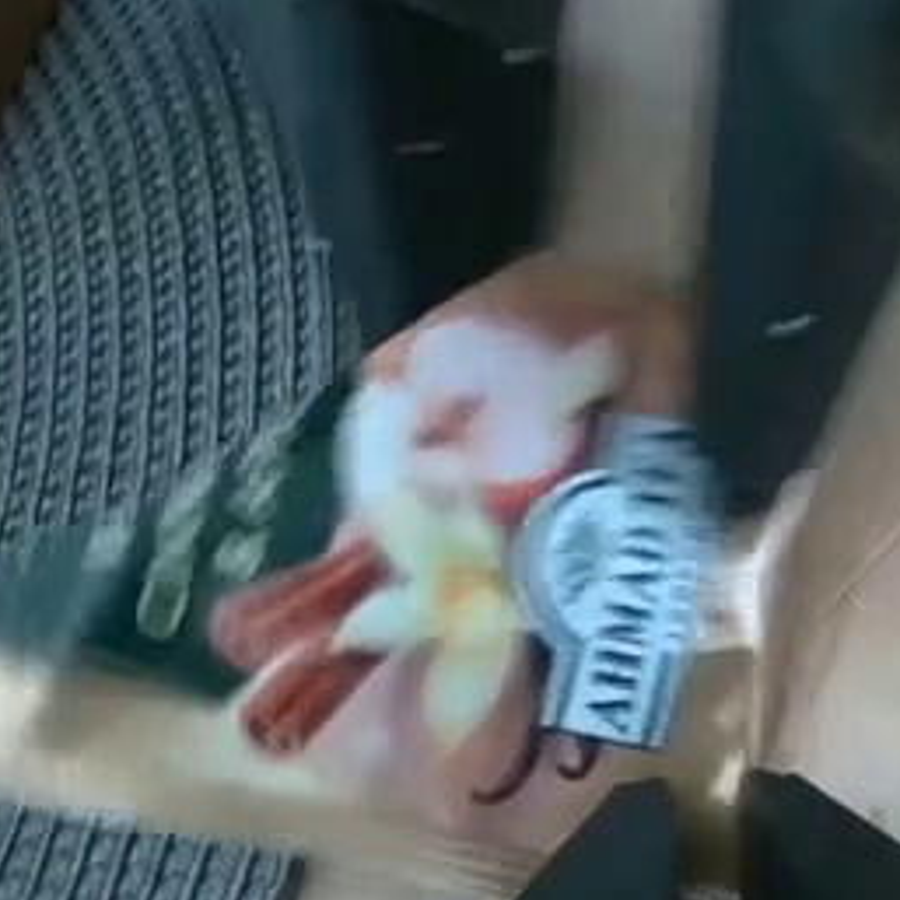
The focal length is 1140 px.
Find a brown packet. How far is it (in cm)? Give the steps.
Pixel: (260, 663)
Endpoints: (319, 857), (411, 326)
Size in the image = sqrt((411 - 319)^2 + (857 - 326)^2) = 539 px
Real size: about 5.1 cm
Distance = focal length * real size / size in the image = 1140 * 5.1 / 539 = 10.8 cm
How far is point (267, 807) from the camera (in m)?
0.10
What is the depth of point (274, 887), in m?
0.10
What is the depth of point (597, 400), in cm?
10.4
